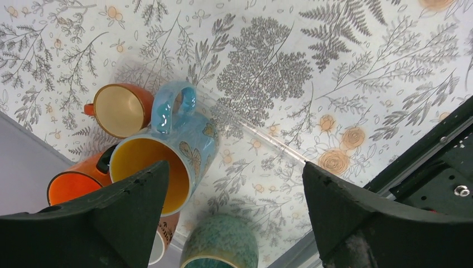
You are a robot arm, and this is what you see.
Prompt: To bring the green mug seen at (221, 245) into the middle of the view after focusing on the thick handle seen at (89, 111), should I tell the operator to pan left or right?
Response: right

Prompt: Is the gripper's horizontal pixel coordinate smaller or larger than the thick handle seen at (89, 111)'s, when x is measured from the right edge of the camera image?
Response: smaller

Prompt: If the photo is revealed on screen with a downward wipe, which of the green mug seen at (221, 245) or the thick handle seen at (89, 111) shows up first?
Response: the thick handle

